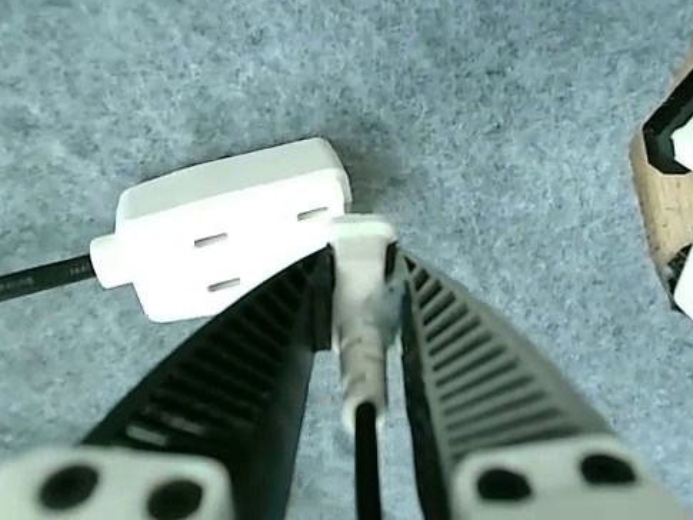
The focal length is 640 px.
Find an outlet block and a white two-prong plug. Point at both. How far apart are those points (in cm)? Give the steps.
Outlet block: pixel (227, 227), depth ≈ 13.2 cm
White two-prong plug: pixel (363, 327), depth ≈ 12.0 cm
Offset across the image ≈ 3.3 cm
Depth offset = 13.2 - 12.0 = 1.2 cm
Distance = sqrt(offset across the image^2 + depth offset^2) = sqrt(3.3^2 + 1.2^2) = 3.5 cm
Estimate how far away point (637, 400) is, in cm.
22.4
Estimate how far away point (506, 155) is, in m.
0.17
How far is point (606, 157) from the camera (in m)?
0.17
